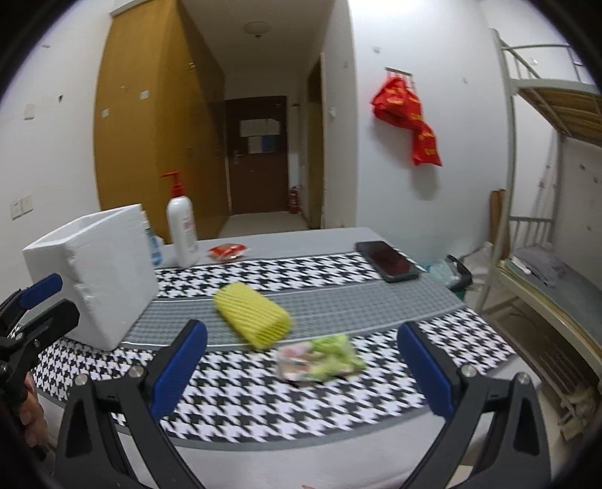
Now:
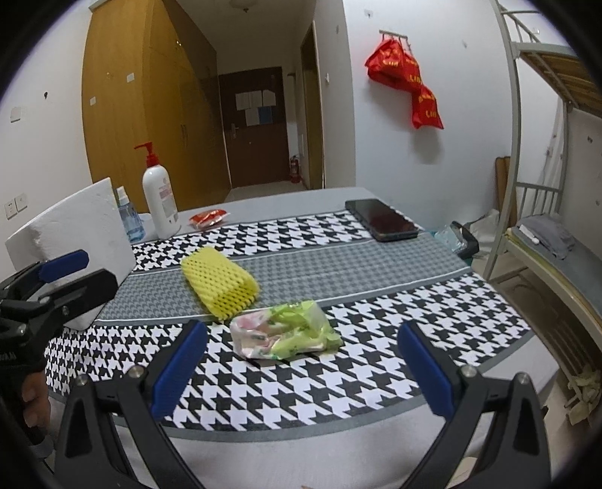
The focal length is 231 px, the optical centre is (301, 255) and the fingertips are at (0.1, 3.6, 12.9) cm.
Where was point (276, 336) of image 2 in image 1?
[314, 363]
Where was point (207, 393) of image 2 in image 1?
[255, 411]
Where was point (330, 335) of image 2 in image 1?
[357, 361]
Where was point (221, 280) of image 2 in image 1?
[258, 314]
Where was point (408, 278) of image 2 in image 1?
[413, 314]
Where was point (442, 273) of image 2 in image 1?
[441, 309]
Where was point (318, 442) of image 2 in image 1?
[354, 444]
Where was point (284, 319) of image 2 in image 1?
[322, 348]
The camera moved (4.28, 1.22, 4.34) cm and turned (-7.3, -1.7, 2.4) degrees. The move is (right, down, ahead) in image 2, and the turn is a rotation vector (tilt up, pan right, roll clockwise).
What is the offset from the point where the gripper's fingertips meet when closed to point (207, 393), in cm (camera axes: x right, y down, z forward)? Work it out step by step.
Same point in image 1: (255, 411)
Lens distortion: too large to triangulate
Depth by eye ≈ 14.7 cm
Right of the camera ≈ -7.4 cm
Down from the camera ≈ 10.8 cm
From the fingertips = (right, down, depth) - fingertips = (-7.4, 10.8, 14.7) - (0.1, 3.6, 12.9) = (-7.5, 7.2, 1.8) cm
Between the fingers? no
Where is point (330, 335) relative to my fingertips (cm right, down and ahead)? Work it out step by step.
Same point in image 1: (357, 361)
Lens distortion: too large to triangulate
Depth by eye ≈ 17.4 cm
Right of the camera ≈ 2.3 cm
Down from the camera ≈ 6.3 cm
From the fingertips = (right, down, depth) - fingertips = (2.3, 6.3, 17.4) - (0.1, 3.6, 12.9) = (2.2, 2.7, 4.5) cm
Between the fingers? no
